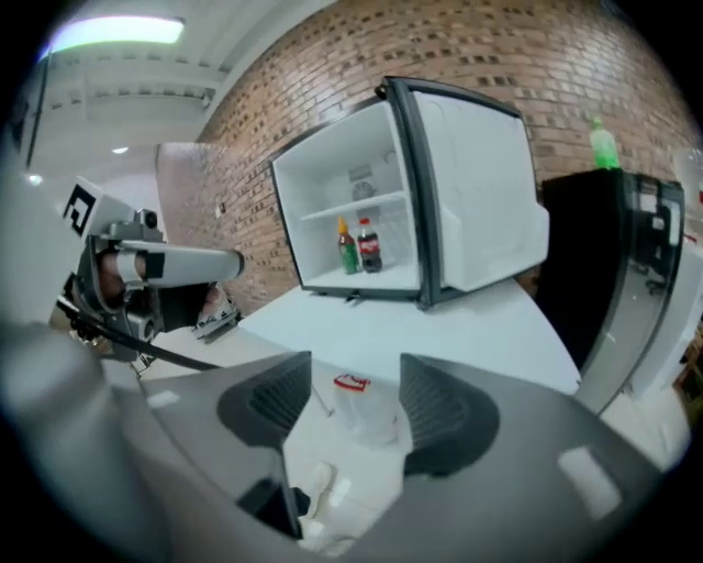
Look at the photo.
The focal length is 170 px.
Checking: how far is pixel (402, 217) from my camera right now in mm? Just the number.
Answer:
519
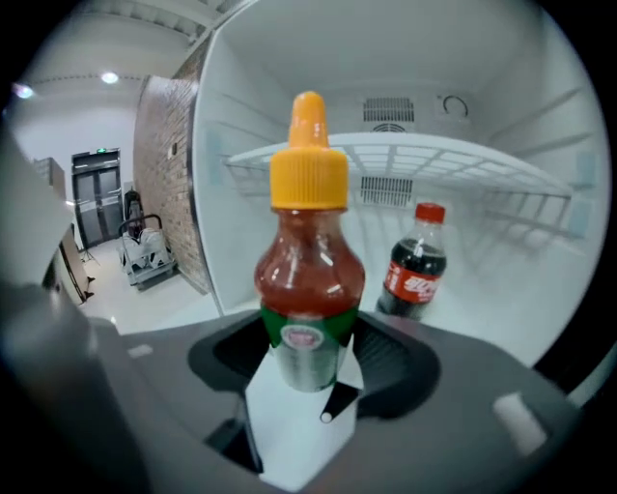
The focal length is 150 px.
Checking: how far is pixel (318, 341) from my camera right now in mm? Just the number.
Answer:
61
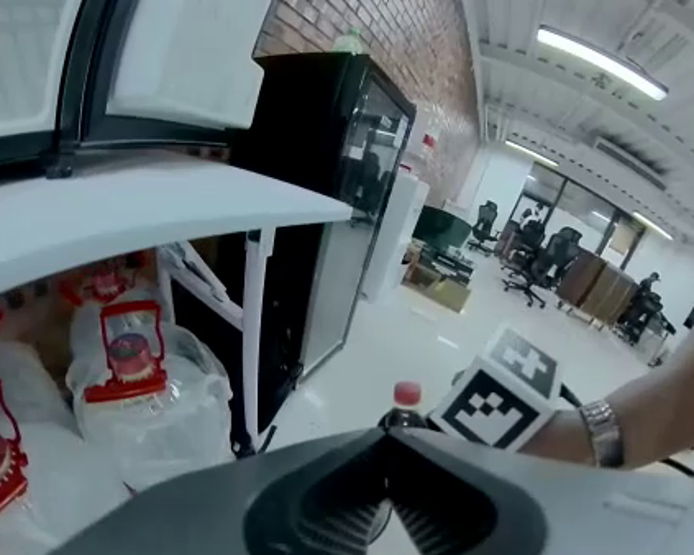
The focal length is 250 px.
Checking: how far is pixel (435, 256) from my camera right now in mm? Just the number.
Answer:
1917
